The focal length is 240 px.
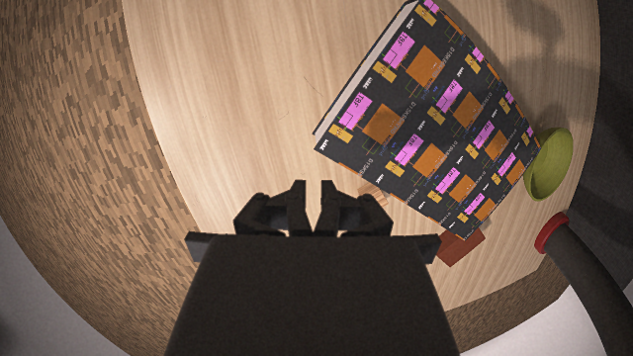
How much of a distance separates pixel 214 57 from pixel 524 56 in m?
0.295

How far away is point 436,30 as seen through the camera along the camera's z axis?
12.4 centimetres

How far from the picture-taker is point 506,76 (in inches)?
6.67

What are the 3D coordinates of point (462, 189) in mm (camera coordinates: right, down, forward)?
(130, 10, 187)

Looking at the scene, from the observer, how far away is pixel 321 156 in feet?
0.669

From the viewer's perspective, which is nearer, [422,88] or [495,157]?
[422,88]

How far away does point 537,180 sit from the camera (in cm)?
21.9

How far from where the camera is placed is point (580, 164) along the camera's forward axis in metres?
0.227

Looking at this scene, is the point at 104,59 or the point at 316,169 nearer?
the point at 316,169

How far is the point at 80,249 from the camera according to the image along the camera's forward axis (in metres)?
1.264

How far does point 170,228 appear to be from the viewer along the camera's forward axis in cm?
115.4

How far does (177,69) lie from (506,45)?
0.982 feet

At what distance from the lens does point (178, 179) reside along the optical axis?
0.678 feet

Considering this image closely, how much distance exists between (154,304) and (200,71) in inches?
90.03

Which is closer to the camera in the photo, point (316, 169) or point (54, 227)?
point (316, 169)

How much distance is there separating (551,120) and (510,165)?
12.4cm

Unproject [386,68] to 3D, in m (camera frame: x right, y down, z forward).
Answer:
(0.045, -0.070, 0.138)
